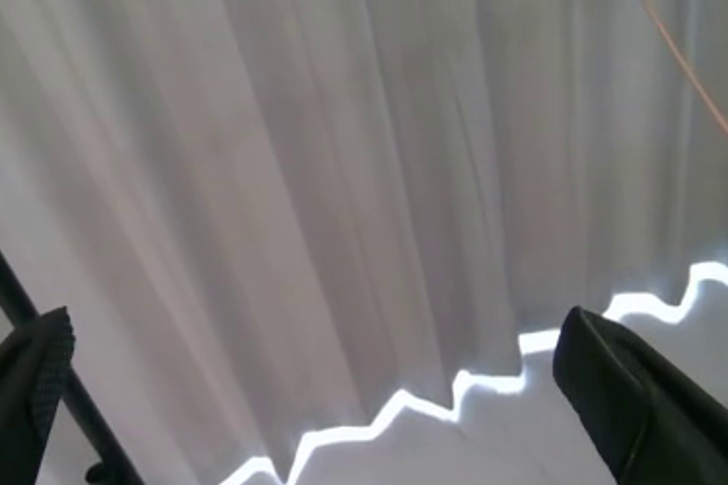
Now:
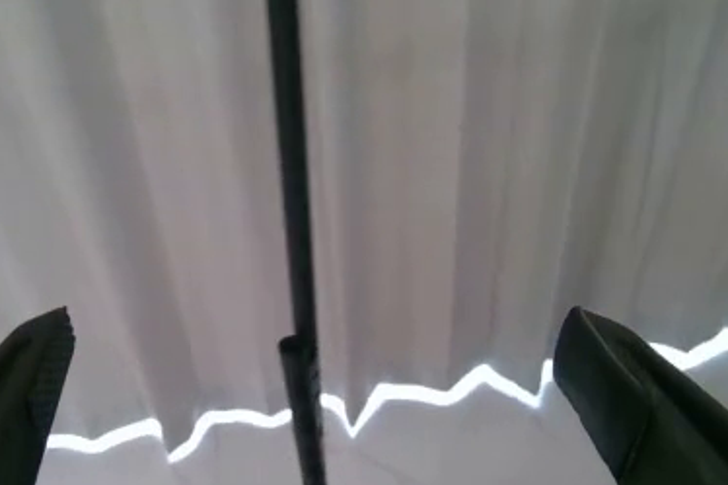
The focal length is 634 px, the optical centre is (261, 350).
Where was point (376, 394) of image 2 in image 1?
[304, 444]
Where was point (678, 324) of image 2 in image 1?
[566, 302]
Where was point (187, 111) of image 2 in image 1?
[28, 240]
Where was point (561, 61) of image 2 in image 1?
[362, 105]
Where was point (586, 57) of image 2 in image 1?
[383, 95]
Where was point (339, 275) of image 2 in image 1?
[226, 347]
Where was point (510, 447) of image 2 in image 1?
[439, 464]
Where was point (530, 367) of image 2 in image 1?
[439, 384]
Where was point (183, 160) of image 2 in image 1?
[40, 284]
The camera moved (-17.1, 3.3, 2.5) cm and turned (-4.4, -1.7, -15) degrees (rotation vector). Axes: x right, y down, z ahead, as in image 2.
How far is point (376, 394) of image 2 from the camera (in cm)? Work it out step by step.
Match in image 1: (304, 444)
Lens distortion: small
Without the rotation = (304, 444) rotated by (4.4, 1.7, 15) degrees = (303, 406)
Parallax in x = 303 - 376 = -73 px
Pixels from centre = 303 - 261 = 42 px
Depth = (focal length × move right - pixels from centre × move ahead) / parallax = (634 × (-17.1) - 42 × 2.5) / (-73) = (-10841.4 - 105) / (-73) = -10946.4 / (-73) = 150.0 cm
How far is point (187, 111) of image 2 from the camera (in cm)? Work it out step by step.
Match in image 1: (28, 240)
Lens distortion: small
Without the rotation = (28, 240) rotated by (4.4, 1.7, 15) degrees = (88, 136)
Parallax in x = 88 - 187 = -99 px
Pixels from centre = 88 - 261 = -173 px
Depth = (focal length × move right - pixels from centre × move ahead) / parallax = (634 × (-17.1) - (-173) × 2.5) / (-99) = (-10841.4 - (-432.5)) / (-99) = -10408.9 / (-99) = 105.1 cm
